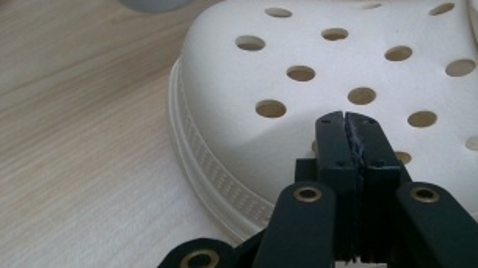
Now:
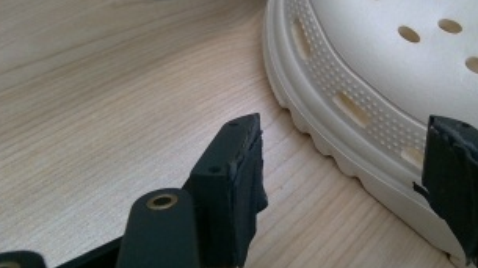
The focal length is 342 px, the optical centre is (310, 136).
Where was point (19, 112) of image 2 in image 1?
[26, 127]
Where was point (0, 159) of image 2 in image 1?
[9, 172]
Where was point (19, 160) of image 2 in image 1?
[26, 173]
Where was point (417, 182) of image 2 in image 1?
hidden
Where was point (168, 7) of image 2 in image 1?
[165, 19]
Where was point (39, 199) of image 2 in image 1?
[44, 210]
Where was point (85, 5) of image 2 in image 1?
[86, 22]
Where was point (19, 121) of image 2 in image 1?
[26, 136]
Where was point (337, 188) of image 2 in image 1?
hidden
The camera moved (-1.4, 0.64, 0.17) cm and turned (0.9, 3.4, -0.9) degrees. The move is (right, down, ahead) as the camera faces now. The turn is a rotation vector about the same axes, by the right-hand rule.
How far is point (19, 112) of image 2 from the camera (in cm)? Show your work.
In image 1: (26, 127)
Lens distortion: small
Corrected for the turn = (26, 127) rotated by (-0.9, -3.4, 0.9) degrees = (-10, 127)
Disparity in x = -10 − 19 = -29 px
Pixels from centre = -10 − 310 = -320 px
Depth = (focal length × move right − pixels from centre × move ahead) / disparity = (342 × (-1.4) − (-320) × 0.17) / (-29) = (-478.8 − (-54.4)) / (-29) = -424.4 / (-29) = 14.6 cm
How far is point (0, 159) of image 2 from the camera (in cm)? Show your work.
In image 1: (9, 172)
Lens distortion: small
Corrected for the turn = (9, 172) rotated by (-0.9, -3.4, 0.9) degrees = (-30, 174)
Disparity in x = -30 − 0 = -30 px
Pixels from centre = -30 − 310 = -340 px
Depth = (focal length × move right − pixels from centre × move ahead) / disparity = (342 × (-1.4) − (-340) × 0.17) / (-30) = (-478.8 − (-57.8)) / (-30) = -421 / (-30) = 14.0 cm
